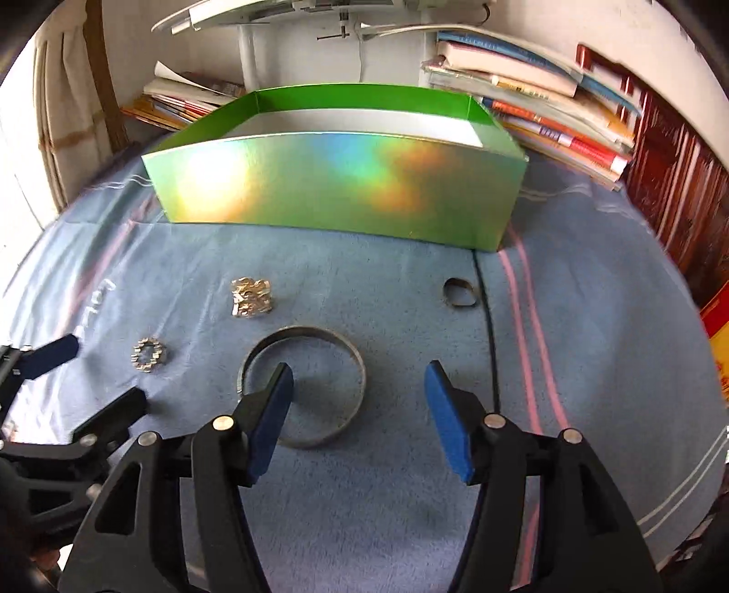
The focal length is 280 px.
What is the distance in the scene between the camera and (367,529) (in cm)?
8.2

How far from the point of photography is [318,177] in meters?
0.155

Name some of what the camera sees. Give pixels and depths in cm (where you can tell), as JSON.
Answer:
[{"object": "silver bangle", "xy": [302, 388]}, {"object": "small silver beaded ring", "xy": [148, 355]}, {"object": "dark ring", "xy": [459, 293]}, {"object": "thin black cord", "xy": [489, 329]}, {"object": "gold clip-like trinket", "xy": [250, 298], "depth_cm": 13.9}]

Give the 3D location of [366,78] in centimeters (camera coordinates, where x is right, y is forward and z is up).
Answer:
(1.2, 44.3, 44.1)

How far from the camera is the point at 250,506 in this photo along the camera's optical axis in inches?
3.37

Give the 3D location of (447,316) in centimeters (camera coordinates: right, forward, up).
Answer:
(4.7, 14.5, -1.1)

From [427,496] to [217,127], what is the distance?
0.345 m

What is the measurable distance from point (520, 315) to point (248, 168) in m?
0.188

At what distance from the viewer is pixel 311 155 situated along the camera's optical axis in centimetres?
14.3

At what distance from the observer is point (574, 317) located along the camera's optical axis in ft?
0.462

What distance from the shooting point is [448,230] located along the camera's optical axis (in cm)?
16.9

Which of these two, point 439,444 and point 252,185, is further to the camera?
point 252,185

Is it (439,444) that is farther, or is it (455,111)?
(455,111)

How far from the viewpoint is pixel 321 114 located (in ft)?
0.939

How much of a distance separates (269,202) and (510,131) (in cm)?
31.9

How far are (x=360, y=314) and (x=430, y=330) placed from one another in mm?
38

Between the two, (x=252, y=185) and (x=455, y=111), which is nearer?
(x=252, y=185)

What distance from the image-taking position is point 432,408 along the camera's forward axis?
0.102 meters
